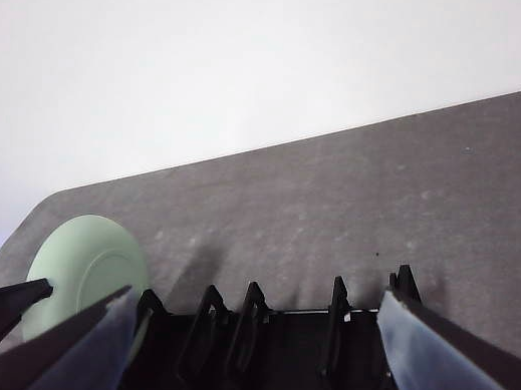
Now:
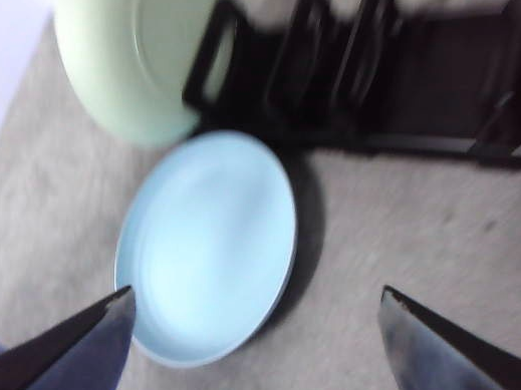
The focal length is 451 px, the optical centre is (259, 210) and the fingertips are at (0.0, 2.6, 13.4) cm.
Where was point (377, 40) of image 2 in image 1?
[254, 327]
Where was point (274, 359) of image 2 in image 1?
out of view
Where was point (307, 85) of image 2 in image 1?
[205, 359]
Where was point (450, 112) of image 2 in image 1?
[300, 382]
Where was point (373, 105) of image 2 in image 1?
[251, 375]
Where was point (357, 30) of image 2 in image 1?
[242, 320]
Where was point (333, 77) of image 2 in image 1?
[224, 352]
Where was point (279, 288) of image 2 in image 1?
out of view
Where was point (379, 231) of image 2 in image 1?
out of view
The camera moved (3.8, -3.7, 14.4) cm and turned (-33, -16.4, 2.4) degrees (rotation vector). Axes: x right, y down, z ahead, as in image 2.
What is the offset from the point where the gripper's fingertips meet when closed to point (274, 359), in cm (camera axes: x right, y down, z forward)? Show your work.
Same point in image 1: out of view, so can't triangulate
Depth ≈ 33.2 cm
Right of the camera = (x - centre x) · depth / focal length = (274 - 259) · 33.2 / 451 = 1.1 cm
Down from the camera = (y - centre y) · depth / focal length = (359 - 210) · 33.2 / 451 = 11.0 cm
From the fingertips = (right, down, depth) - fingertips = (1.1, 11.0, 33.2) - (0.0, 2.6, 13.4) = (1.1, 8.4, 19.8) cm
Would closing now pinch that exact spot? no
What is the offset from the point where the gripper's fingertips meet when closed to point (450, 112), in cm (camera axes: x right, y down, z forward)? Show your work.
Same point in image 1: (300, 382)
Lens distortion: too large to triangulate
Depth ≈ 30.0 cm
Right of the camera = (x - centre x) · depth / focal length = (450 - 259) · 30.0 / 451 = 12.7 cm
Down from the camera = (y - centre y) · depth / focal length = (112 - 210) · 30.0 / 451 = -6.5 cm
From the fingertips = (right, down, depth) - fingertips = (12.7, -6.5, 30.0) - (0.0, 2.6, 13.4) = (12.7, -9.1, 16.6) cm
Would closing now pinch that exact spot? no
